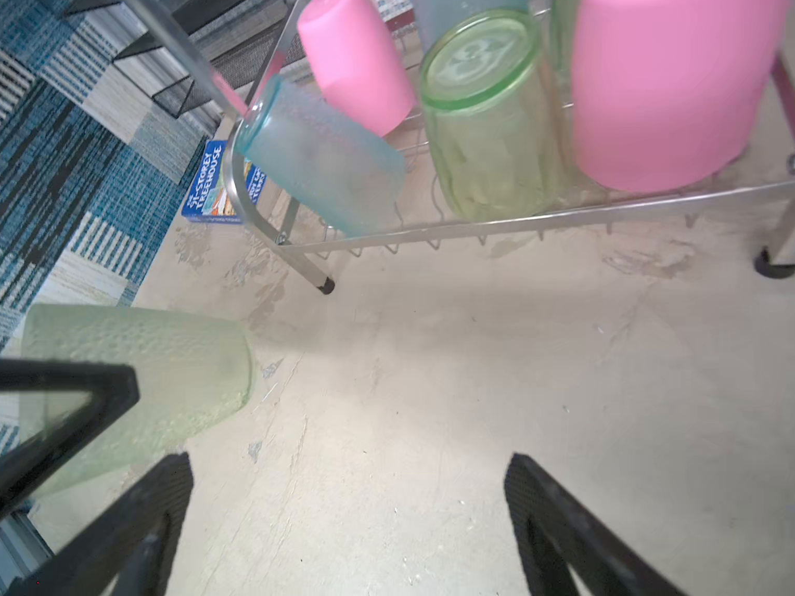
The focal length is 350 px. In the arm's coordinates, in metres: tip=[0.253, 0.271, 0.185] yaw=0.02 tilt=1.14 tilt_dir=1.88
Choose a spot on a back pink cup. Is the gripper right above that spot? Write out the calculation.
Back pink cup: at (347, 42)
Spot straight below the gripper: (491, 507)
Offset right in the image ≈ -0.009 m
Offset up in the image ≈ 0.289 m
Image right, in the arm's axes = (cos(yaw), sin(yaw)) = (cos(0.02), sin(0.02)) = (1.000, 0.020)
Image up, in the arm's axes = (-sin(yaw), cos(yaw)) = (-0.020, 1.000)
Move = offset right × image right + offset up × image up = -0.009 × (1.000, 0.020) + 0.289 × (-0.020, 1.000) = (-0.015, 0.289) m
Goal = tip + move = (0.253, 0.271) + (-0.015, 0.289) = (0.238, 0.560) m
Length of the move = √((-0.015)² + 0.289²) = 0.289 m
Lined up (within 0.02 m)? 0.289 ≥ 0.02, so no
